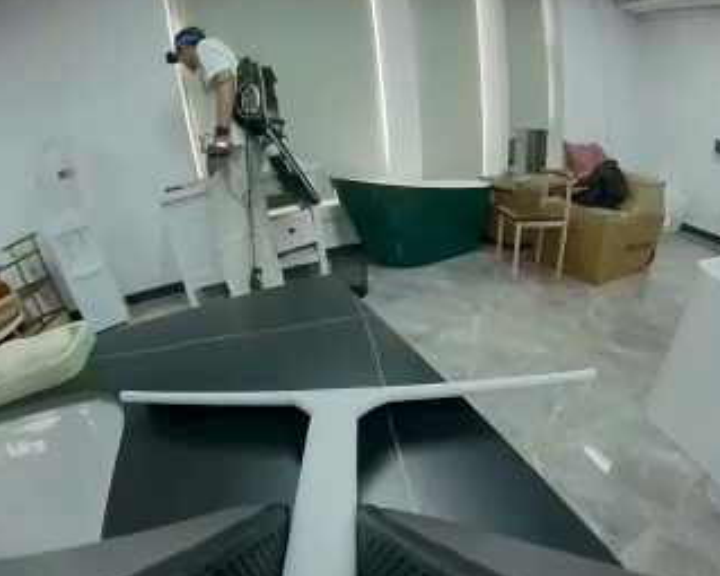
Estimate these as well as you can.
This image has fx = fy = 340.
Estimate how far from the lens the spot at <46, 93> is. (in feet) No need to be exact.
Estimated at 6 feet.
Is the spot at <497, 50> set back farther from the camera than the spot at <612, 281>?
Yes.
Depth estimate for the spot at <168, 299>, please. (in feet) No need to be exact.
That's 8 feet.
